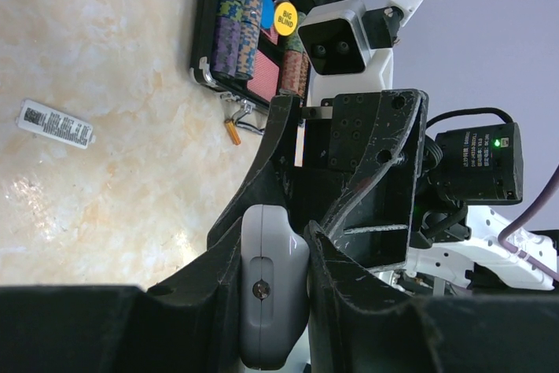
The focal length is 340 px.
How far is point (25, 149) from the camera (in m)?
0.271
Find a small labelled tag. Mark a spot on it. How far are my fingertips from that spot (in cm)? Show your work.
Where the fingertips would meet: pixel (276, 228), depth ~ 14.9 cm
Small labelled tag: pixel (41, 120), depth ~ 27.6 cm
Forward = object depth - fingertip depth = 27.6 - 14.9 = 12.7 cm
Right of the fingertips ~ -19.3 cm
Down from the fingertips ~ -7.1 cm
Straight-line distance = sqrt(forward**2 + right**2 + down**2) = sqrt(12.7**2 + (-19.3)**2 + (-7.1)**2) = 24.2 cm
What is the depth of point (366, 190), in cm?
17.1
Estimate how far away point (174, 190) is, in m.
0.424
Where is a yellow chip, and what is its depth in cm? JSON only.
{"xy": [286, 16], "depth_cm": 55.4}
